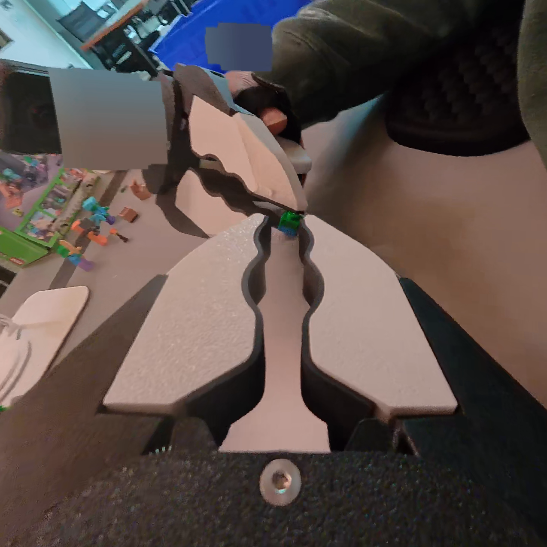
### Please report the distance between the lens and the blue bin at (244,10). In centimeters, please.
54 cm

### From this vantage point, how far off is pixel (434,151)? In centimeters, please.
25 cm

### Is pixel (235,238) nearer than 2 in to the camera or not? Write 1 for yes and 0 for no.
0

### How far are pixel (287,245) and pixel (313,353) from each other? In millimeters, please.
215 mm

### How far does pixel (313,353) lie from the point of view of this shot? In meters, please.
0.07 m

